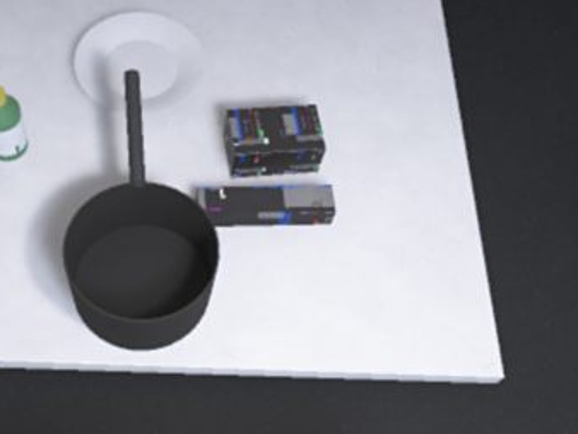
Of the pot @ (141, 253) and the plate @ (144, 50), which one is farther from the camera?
the plate
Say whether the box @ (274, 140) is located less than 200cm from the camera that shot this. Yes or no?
yes
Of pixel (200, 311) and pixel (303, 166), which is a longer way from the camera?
pixel (303, 166)
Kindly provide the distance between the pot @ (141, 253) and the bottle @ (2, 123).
26.5cm
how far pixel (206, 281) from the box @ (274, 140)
23.0cm
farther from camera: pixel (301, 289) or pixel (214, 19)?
pixel (214, 19)
